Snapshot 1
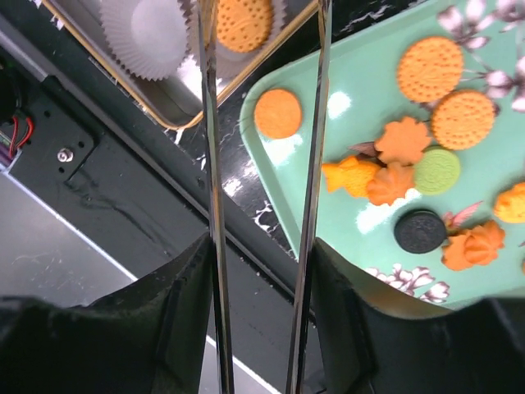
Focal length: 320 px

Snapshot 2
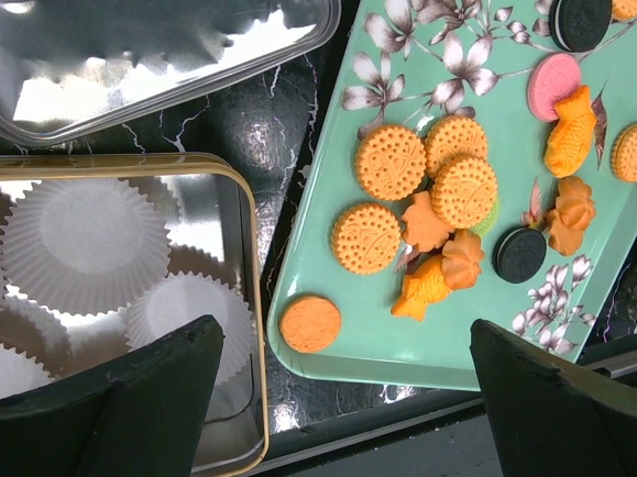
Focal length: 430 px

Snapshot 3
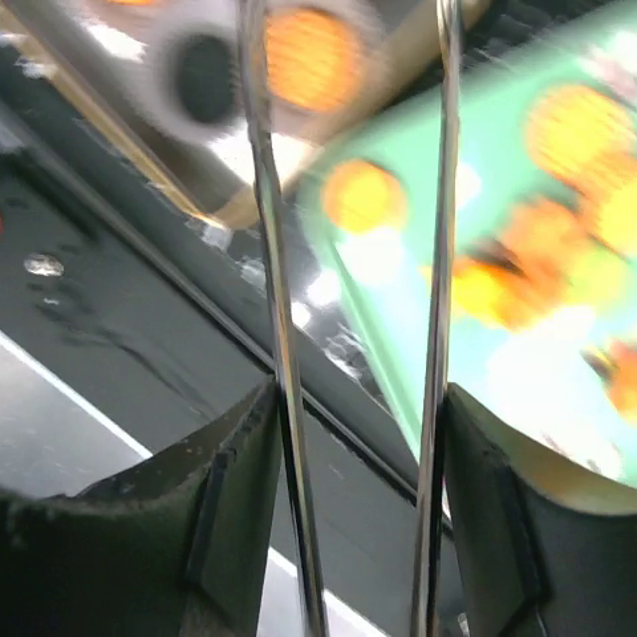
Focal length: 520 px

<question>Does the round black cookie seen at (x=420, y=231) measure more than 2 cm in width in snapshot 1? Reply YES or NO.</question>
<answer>YES</answer>
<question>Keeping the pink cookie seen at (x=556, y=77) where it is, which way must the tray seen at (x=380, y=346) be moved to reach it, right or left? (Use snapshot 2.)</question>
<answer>Right</answer>
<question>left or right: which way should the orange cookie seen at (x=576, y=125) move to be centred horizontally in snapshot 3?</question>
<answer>Left</answer>
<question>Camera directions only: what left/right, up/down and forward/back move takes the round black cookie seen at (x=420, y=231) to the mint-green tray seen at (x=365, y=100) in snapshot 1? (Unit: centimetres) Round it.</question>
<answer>Left: 6 cm, up: 11 cm, back: 3 cm</answer>
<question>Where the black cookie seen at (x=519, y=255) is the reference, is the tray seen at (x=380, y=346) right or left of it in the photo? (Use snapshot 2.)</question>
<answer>Left</answer>
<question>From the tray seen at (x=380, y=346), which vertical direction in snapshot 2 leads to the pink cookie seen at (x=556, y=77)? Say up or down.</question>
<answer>Up</answer>
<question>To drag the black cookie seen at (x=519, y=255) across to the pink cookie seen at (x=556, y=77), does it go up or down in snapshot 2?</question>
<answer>Up</answer>
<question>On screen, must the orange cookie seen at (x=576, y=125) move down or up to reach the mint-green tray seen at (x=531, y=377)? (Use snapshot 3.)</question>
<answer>Down</answer>
